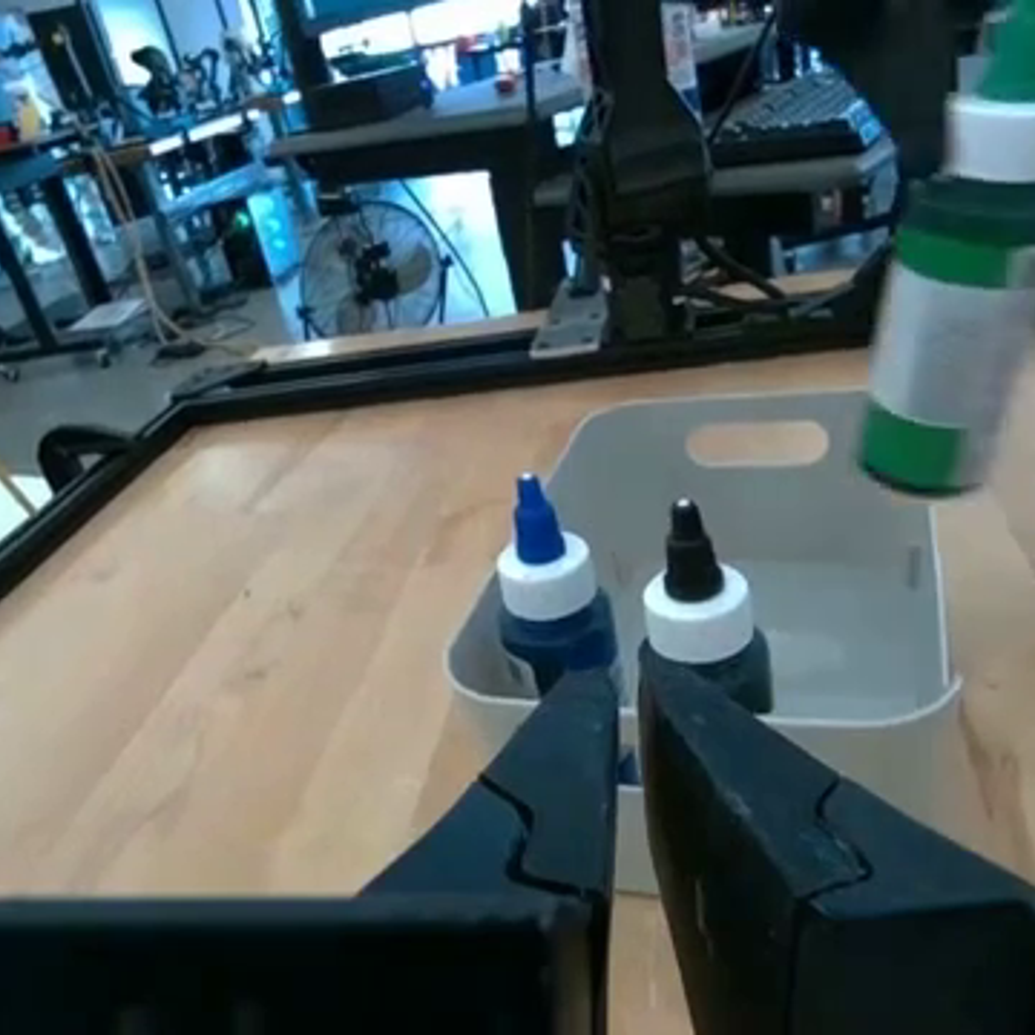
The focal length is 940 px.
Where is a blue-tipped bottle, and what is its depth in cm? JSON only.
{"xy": [559, 636], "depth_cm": 27.4}
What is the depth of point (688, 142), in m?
0.596
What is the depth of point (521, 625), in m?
0.274
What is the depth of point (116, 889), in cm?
32.9
